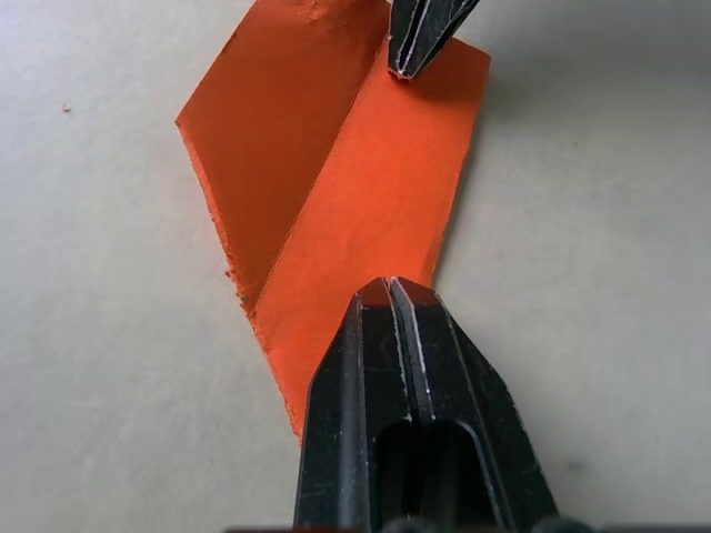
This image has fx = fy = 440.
**How far do you reckon the spot at (266,475) is from the paper at (357,199)?**
6.8 cm

**The spot at (89,344) from the spot at (588,382), distance?**
11.1 cm

**What's the camera's distance to the spot at (499,143)?**
13.1 cm

**I'd like the distance from the camera to the paper at (357,199).**
11.5 cm

